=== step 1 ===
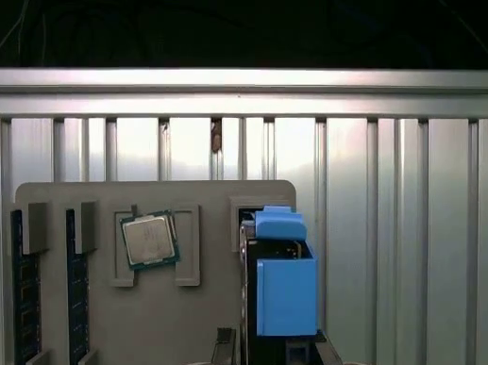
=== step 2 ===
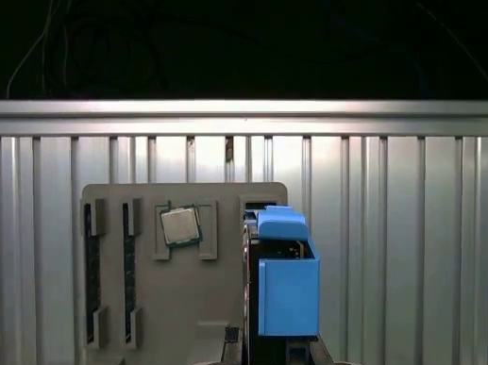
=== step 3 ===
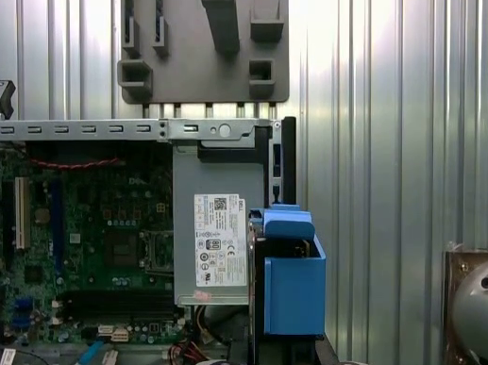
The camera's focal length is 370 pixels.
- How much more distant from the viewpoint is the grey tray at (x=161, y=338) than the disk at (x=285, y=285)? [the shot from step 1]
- 16.2 centimeters
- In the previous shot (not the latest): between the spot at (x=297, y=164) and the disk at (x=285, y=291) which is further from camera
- the spot at (x=297, y=164)
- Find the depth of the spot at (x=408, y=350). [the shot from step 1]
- 28.1 centimeters
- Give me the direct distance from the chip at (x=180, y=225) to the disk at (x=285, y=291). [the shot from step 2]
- 26.4 centimeters
